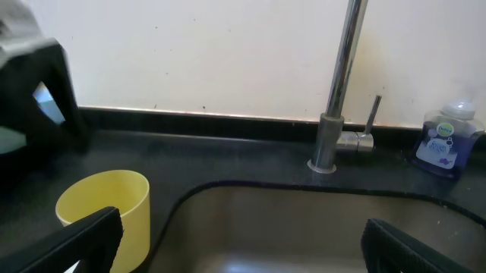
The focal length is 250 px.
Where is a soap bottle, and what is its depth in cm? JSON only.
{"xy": [452, 130], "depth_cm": 39.2}
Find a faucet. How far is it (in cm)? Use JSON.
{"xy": [332, 139], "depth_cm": 39.4}
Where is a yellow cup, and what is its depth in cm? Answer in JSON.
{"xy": [117, 189], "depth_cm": 26.4}
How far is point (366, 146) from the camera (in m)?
0.401
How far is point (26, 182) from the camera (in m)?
0.364
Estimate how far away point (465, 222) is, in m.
0.350
